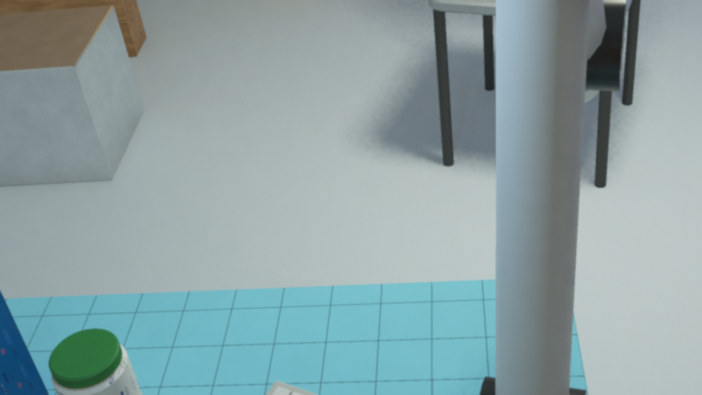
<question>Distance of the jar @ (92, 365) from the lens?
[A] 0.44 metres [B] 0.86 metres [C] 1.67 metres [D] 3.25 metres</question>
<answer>[B]</answer>
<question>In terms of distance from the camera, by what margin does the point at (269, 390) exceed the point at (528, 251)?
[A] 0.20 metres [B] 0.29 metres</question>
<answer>[B]</answer>
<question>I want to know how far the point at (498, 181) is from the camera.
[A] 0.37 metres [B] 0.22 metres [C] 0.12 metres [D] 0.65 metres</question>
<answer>[D]</answer>
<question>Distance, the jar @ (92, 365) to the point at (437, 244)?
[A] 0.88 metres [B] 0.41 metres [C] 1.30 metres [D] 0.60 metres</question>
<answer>[C]</answer>
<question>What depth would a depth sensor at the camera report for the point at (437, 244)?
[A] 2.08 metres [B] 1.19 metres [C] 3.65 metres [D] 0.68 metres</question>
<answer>[A]</answer>
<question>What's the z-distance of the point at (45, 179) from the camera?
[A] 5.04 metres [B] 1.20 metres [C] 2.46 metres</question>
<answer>[C]</answer>
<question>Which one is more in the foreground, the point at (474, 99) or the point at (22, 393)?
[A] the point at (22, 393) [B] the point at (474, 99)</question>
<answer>[A]</answer>
